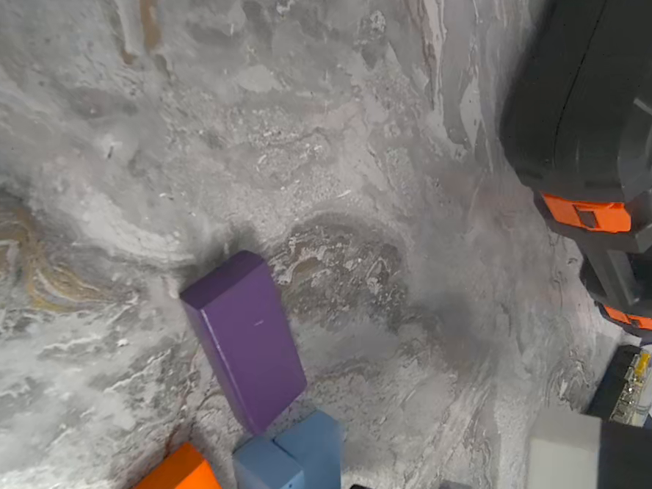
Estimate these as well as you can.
Between point (350,454) and point (153,225), how far is it in mm?
164 mm
Between point (650,387) and point (98,429), how far is it in mm?
686 mm
Between point (393,18) and point (201,41), how far is it in mm?
93 mm
depth of point (650,387)
[mm]
620 mm
please estimate depth for point (98,429)
[mm]
158 mm
which is nearer, point (201,41) or point (350,454)
Point (201,41)
